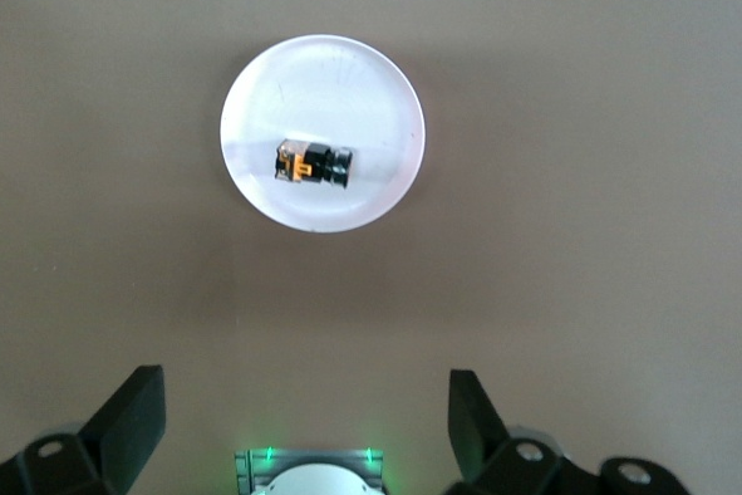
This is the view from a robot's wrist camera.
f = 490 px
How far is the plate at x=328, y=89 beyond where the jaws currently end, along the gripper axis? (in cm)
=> Approximately 29.3 cm.
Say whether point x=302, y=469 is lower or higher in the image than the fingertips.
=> Lower.
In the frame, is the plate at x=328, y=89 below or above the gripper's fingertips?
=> Above.
